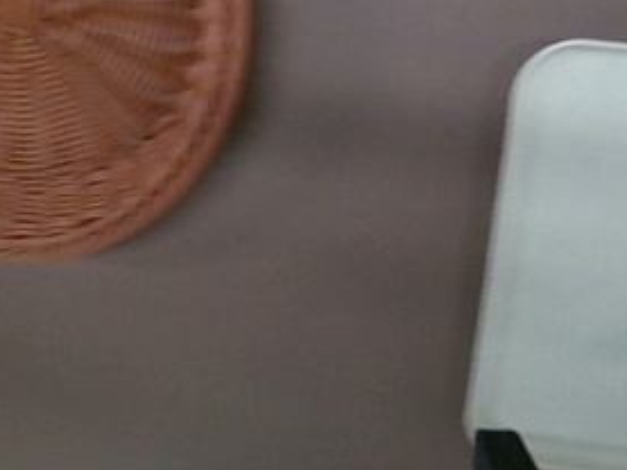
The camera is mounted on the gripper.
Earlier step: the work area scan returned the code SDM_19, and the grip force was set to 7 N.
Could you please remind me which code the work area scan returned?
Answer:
SDM_19
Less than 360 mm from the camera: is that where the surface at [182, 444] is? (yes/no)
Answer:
no
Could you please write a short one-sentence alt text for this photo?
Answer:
A brown woven item and a pale tray lie on a plain grey-brown surface.
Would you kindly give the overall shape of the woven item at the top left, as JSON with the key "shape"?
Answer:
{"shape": "round"}
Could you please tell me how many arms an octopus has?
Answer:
Eight arms
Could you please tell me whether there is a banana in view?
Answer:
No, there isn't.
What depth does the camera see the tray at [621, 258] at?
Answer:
518 mm
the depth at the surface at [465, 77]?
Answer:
497 mm
